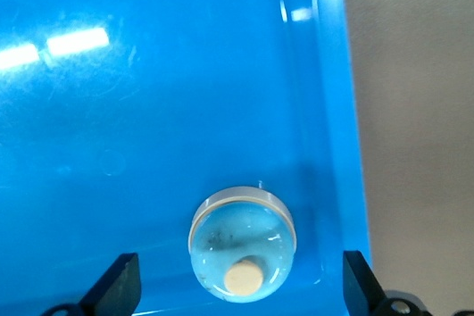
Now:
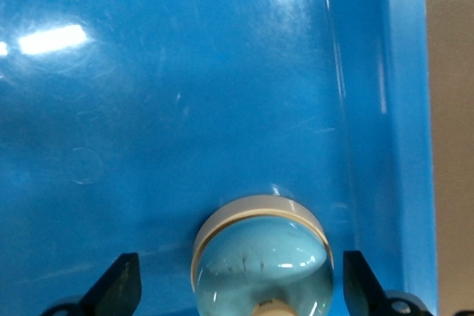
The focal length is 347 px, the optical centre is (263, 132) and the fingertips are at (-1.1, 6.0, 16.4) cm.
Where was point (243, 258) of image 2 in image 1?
[225, 232]
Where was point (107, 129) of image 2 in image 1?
[129, 130]
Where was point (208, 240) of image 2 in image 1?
[200, 219]
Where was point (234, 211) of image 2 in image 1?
[219, 198]
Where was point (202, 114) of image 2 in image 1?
[200, 115]
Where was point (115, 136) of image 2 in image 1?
[135, 135]
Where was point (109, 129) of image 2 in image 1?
[131, 130]
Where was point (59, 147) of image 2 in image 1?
[92, 146]
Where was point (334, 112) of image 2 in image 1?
[294, 113]
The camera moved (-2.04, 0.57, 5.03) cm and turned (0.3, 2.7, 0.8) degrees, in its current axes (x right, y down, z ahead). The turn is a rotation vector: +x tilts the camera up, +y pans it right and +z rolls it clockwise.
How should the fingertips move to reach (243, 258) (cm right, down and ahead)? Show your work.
Match in image 1: (225, 232)
Lens distortion: small
Corrected for the turn = (225, 232) rotated by (-0.3, -2.7, -0.8) degrees = (210, 235)
Disparity in x = 210 − 243 = -33 px
Pixels from centre = 210 − 263 = -53 px
Depth = (focal length × move right − pixels from centre × move ahead) / disparity = (347 × (-2.04) − (-53) × 5.03) / (-33) = (-707.88 − (-266.59)) / (-33) = -441.29 / (-33) = 13.4 cm
Right of the camera = (x − centre x) × depth / focal length = (243 − 263) × 13.4 / 347 = -0.8 cm
Down from the camera = (y − centre y) × depth / focal length = (258 − 132) × 13.4 / 347 = 4.9 cm
From the fingertips = (right, down, depth) − fingertips = (-0.8, 4.9, 13.4) − (-1.1, 6.0, 16.4) = (0.3, -1.1, -3.0) cm
Would closing now pinch that exact spot? maybe
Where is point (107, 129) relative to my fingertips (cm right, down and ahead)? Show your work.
Match in image 1: (129, 130)
Lens distortion: small
Corrected for the turn = (129, 130) rotated by (-0.3, -2.7, -0.8) degrees = (110, 134)
Disparity in y = 134 − 129 = 5 px, too small to triangulate
Depth ≈ 14.4 cm
Right of the camera = (x − centre x) × depth / focal length = (107 − 263) × 14.4 / 347 = -6.5 cm
Down from the camera = (y − centre y) × depth / focal length = (129 − 132) × 14.4 / 347 = -0.1 cm
From the fingertips = (right, down, depth) − fingertips = (-6.5, -0.1, 14.4) − (-1.1, 6.0, 16.4) = (-5.4, -6.1, -2.0) cm
Would closing now pinch that exact spot? no
